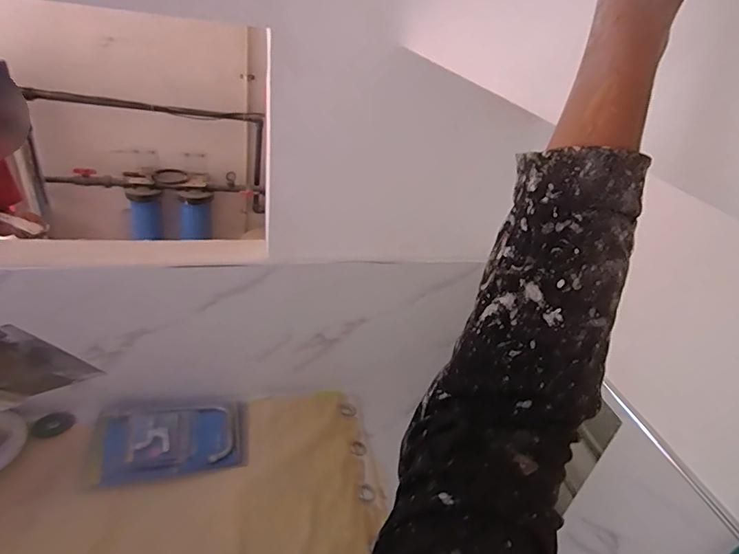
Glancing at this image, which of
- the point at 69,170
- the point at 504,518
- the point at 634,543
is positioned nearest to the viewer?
the point at 504,518

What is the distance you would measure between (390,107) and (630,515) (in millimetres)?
1075

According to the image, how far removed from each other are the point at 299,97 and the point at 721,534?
1.224 metres

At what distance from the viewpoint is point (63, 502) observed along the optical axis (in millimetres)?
1171

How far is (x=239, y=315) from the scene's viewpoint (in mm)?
1379

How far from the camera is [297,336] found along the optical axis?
1.429m

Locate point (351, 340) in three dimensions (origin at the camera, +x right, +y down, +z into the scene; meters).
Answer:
(-0.055, 0.198, 1.413)

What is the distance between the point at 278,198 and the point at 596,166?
107.5 centimetres

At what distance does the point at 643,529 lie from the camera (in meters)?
0.938

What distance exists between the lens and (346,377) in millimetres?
1454

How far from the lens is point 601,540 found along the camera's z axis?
101.3cm

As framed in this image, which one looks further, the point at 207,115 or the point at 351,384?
the point at 207,115

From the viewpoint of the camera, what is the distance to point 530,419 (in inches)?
10.04

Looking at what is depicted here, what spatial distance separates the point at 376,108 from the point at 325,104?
0.415 ft

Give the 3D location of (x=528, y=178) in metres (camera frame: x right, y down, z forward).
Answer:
(0.097, -0.060, 0.275)

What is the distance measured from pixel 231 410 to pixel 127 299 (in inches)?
17.75

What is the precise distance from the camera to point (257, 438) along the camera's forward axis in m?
1.355

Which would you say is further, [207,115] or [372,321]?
[207,115]

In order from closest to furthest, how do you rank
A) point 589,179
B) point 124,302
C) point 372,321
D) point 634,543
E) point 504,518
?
point 504,518, point 589,179, point 634,543, point 124,302, point 372,321

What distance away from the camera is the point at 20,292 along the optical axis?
1.110 meters

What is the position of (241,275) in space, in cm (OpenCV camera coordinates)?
(-34.5, -0.3, 122.6)

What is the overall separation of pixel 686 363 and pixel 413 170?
74.7cm

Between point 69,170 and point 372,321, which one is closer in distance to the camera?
point 372,321
